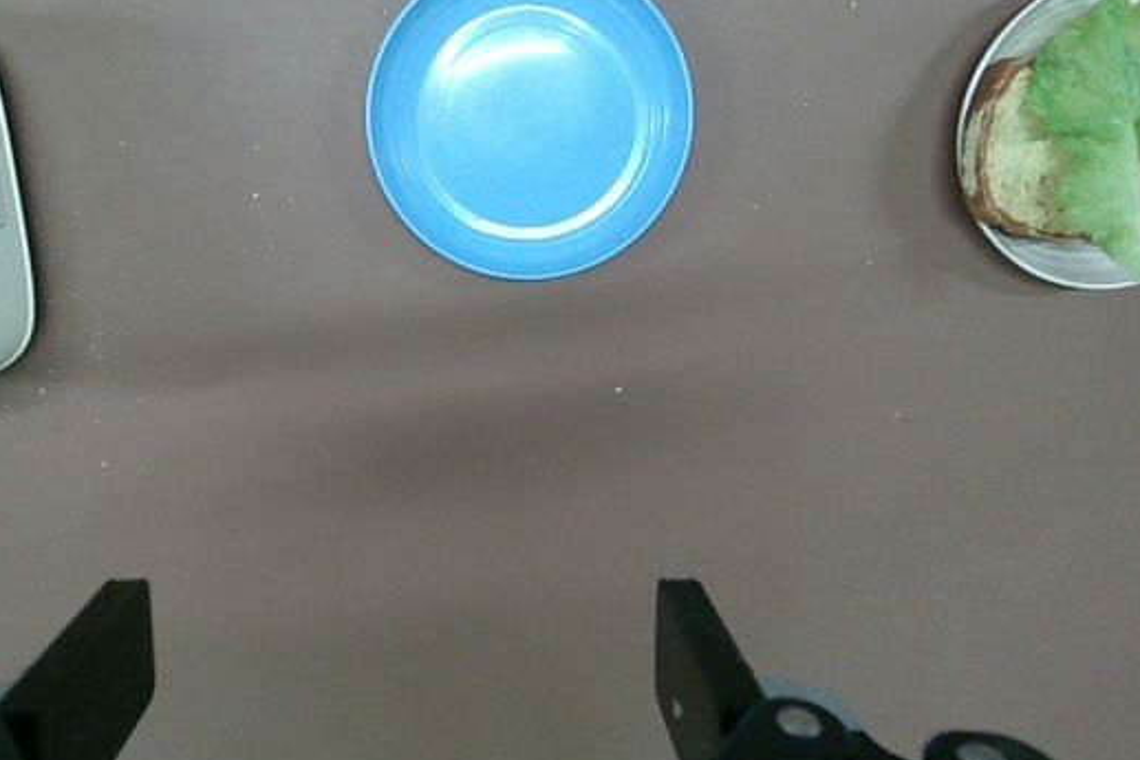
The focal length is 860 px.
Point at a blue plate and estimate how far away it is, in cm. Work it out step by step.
Position in the image: (530, 100)
Opposite edges: (367, 114), (691, 114)
Size in the image = 691 − 367 = 324 px
Real size ≈ 19.8 cm
Depth = focal length × real size ÷ size in the image = 860 × 19.8 ÷ 324 = 52.6 cm
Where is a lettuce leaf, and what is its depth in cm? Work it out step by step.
Position in the image: (1094, 87)
Opposite edges: (1093, 5), (1093, 243)
Size in the image = 243 − 5 = 238 px
Real size ≈ 13.7 cm
Depth = focal length × real size ÷ size in the image = 860 × 13.7 ÷ 238 = 49.5 cm
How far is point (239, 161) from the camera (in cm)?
54.7
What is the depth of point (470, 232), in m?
0.54
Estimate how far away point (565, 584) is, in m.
0.60
